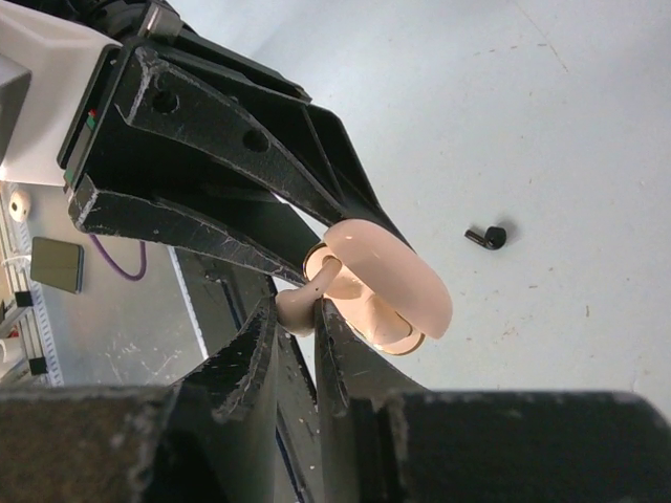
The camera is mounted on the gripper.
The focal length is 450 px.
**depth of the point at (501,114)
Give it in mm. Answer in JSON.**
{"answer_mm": 351}

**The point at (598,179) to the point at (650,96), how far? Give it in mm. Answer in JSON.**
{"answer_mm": 58}

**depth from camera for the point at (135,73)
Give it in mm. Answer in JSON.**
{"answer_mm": 127}

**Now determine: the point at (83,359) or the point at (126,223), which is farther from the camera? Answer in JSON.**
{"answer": "point at (83,359)"}

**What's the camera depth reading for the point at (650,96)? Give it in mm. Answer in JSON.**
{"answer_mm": 305}

